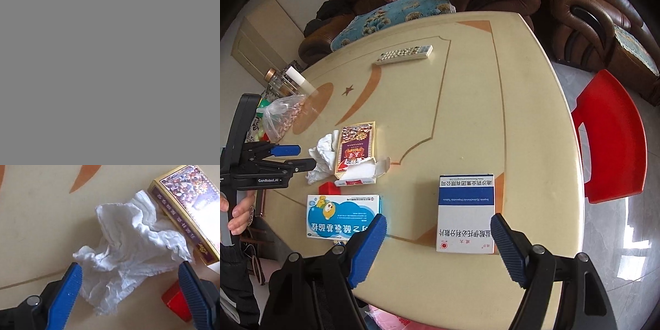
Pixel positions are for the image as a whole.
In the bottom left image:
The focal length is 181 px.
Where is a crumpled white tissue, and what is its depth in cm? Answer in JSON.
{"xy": [131, 248], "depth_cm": 14.4}
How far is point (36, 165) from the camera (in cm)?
20.2
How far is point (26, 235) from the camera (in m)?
0.19
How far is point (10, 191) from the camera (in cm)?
19.8
